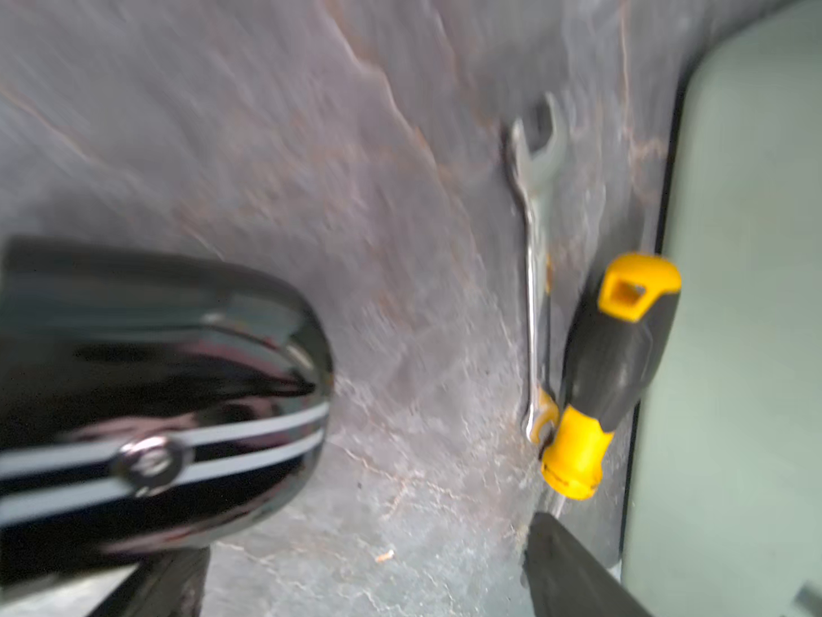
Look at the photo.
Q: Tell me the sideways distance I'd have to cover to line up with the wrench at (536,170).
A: 5.5 cm to the right.
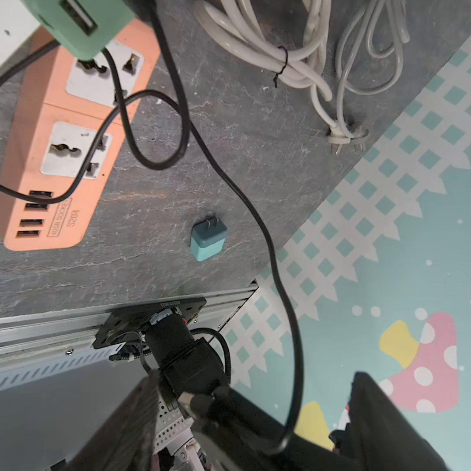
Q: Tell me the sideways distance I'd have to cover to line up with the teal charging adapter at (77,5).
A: 5.8 cm to the left.
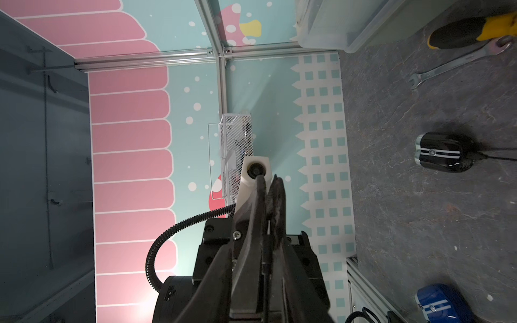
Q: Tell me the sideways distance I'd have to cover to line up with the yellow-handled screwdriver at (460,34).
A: 27.1 cm to the right.
